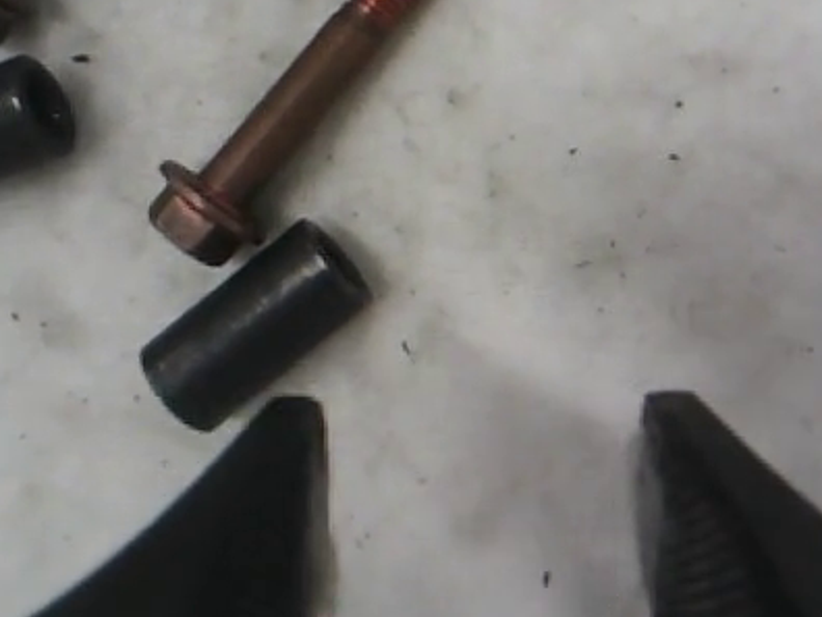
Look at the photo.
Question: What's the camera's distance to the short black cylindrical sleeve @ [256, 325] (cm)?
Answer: 16.0

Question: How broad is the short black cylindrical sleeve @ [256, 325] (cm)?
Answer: 1.7

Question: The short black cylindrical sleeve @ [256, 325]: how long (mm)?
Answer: 37

